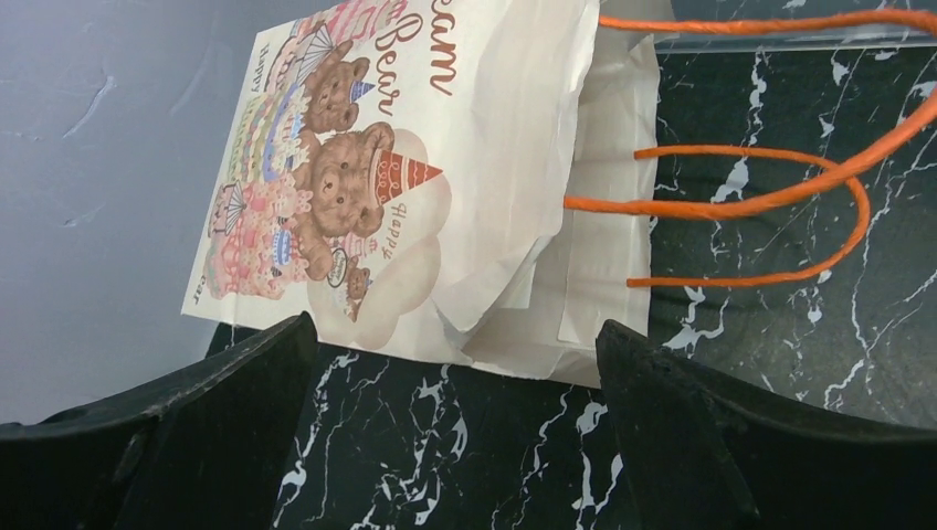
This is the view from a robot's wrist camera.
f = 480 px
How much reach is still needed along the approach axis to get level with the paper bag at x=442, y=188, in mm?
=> 79mm
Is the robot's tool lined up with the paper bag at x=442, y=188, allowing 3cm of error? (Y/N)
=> Y
